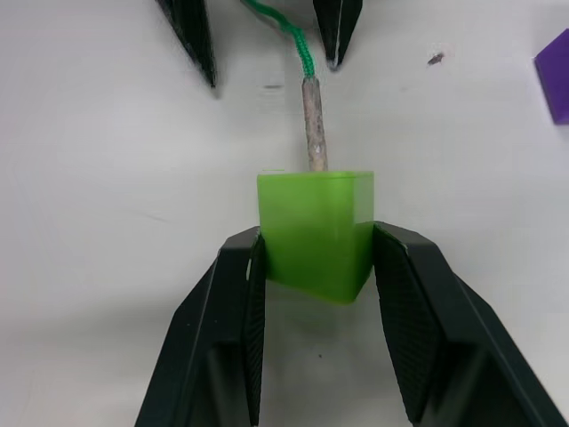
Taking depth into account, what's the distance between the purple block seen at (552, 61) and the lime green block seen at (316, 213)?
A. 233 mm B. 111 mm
B
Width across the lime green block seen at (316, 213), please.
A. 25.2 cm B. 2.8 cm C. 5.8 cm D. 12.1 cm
B
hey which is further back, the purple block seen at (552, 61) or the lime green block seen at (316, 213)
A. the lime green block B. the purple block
B
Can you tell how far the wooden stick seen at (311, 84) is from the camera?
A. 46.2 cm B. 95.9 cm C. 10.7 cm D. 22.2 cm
C
